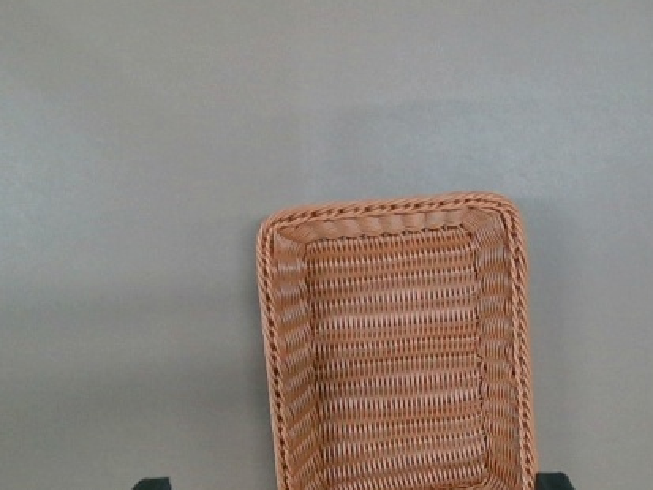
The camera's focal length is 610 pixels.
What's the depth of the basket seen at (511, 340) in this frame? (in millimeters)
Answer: That's 552 millimeters.
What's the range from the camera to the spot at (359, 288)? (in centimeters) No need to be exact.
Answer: Somewhere near 61 centimeters.
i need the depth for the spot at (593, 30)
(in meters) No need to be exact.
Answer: 0.58 meters from the camera.
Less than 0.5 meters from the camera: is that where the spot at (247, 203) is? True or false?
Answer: False.
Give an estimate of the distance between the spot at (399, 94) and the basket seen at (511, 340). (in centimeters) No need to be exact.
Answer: Somewhere around 26 centimeters.
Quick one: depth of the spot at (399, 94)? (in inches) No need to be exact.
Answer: Roughly 24 inches.
